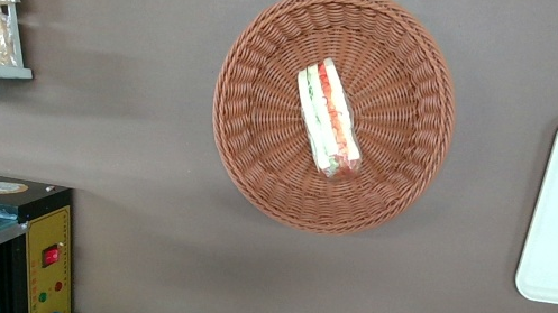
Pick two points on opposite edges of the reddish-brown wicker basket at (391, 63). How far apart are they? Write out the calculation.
Real span ~ 29.0 cm
Opposite edges: (213, 109), (453, 109)
Span in the image = 453 - 213 = 240 px
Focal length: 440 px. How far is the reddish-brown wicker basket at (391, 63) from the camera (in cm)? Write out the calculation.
Depth = focal length * real span / span in the image = 440 * 29.0 / 240 = 53.2 cm
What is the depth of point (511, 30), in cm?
53.8
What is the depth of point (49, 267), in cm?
60.5
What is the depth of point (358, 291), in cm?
64.7
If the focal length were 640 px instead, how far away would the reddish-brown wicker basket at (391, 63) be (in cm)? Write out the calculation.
Depth = focal length * real span / span in the image = 640 * 29.0 / 240 = 77.3 cm
